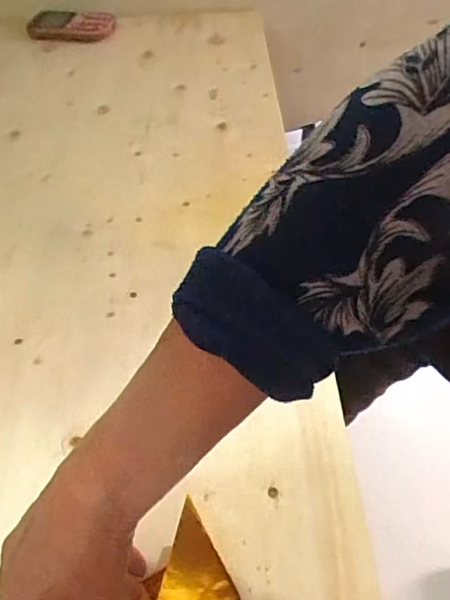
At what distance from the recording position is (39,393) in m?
0.41

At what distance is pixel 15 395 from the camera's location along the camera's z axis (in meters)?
0.41

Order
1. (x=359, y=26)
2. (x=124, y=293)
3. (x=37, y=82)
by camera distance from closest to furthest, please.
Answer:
(x=124, y=293) → (x=37, y=82) → (x=359, y=26)

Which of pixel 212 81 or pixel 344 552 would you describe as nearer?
pixel 344 552

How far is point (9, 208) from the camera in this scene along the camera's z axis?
0.56 m

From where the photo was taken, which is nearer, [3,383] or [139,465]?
[139,465]

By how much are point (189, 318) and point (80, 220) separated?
13.43 inches

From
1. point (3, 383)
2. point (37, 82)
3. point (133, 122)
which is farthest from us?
point (37, 82)

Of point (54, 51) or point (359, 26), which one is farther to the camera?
point (359, 26)

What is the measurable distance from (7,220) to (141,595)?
388 mm

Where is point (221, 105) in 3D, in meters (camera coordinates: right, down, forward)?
(-0.005, -0.247, 0.666)

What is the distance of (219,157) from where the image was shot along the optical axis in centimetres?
60.6

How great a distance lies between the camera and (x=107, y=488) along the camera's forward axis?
0.24 m

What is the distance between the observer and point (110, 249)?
1.668 feet

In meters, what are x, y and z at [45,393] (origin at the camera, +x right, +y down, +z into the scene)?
(-0.140, 0.073, 0.409)

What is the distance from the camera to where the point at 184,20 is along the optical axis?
2.758 ft

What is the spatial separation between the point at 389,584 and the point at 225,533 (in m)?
0.47

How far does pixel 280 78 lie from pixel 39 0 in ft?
1.45

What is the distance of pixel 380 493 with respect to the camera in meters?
0.75

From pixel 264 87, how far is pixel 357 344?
561 millimetres

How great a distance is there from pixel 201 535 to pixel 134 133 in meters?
0.48

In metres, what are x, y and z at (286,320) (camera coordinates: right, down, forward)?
(0.026, 0.009, 0.221)

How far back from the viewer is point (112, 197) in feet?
1.82
